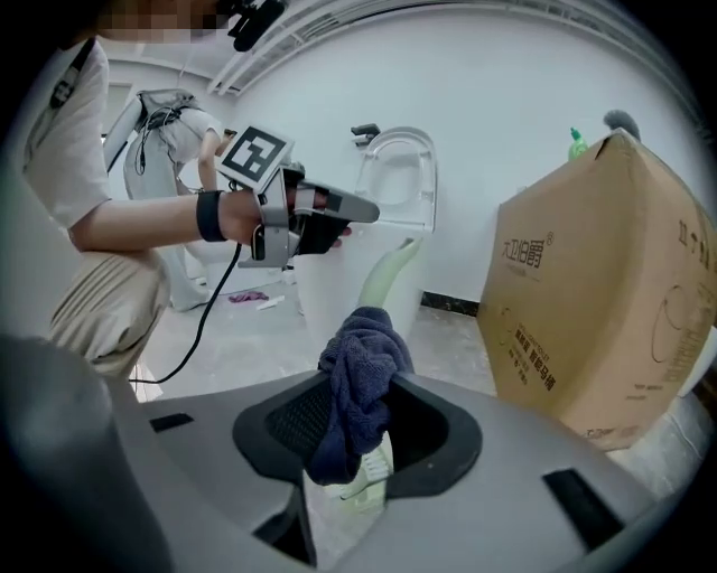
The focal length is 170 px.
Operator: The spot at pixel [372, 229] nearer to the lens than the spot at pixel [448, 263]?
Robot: Yep.
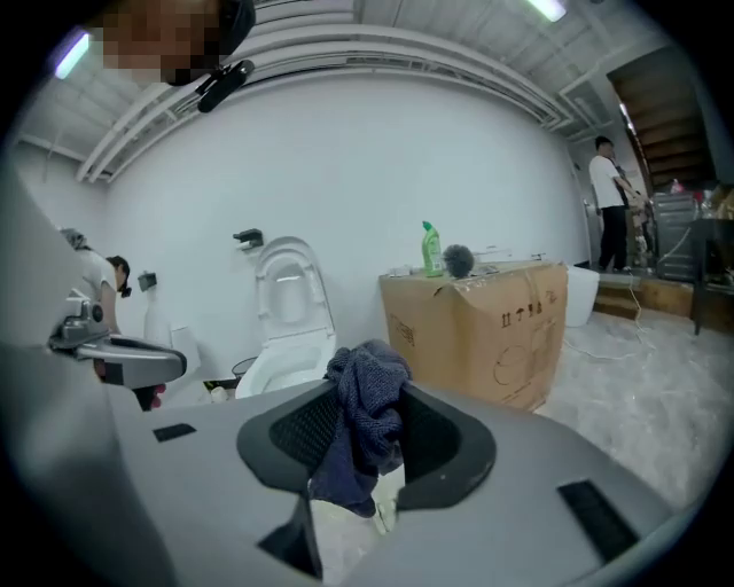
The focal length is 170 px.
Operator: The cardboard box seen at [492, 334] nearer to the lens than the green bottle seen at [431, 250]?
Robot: Yep.
